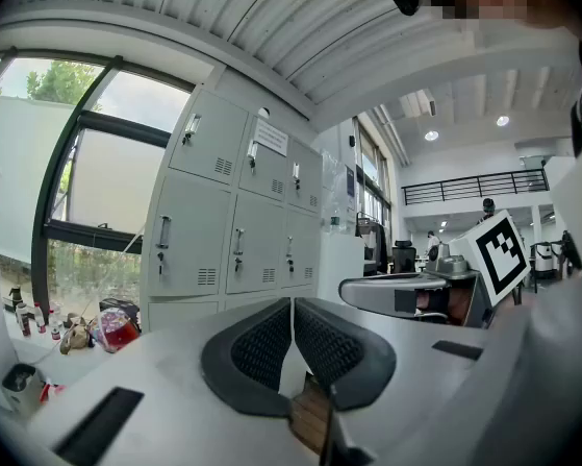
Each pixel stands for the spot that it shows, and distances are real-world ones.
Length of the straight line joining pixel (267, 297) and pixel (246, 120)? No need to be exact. 87 centimetres
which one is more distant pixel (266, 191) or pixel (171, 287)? Pixel (266, 191)
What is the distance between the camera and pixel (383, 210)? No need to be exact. 455 centimetres
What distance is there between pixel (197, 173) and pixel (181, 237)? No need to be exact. 25 centimetres
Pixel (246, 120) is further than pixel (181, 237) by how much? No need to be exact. 17 centimetres
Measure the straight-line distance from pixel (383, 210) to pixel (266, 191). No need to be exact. 491 centimetres
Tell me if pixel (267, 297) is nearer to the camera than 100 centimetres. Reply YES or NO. YES
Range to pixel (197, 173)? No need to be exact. 52 centimetres
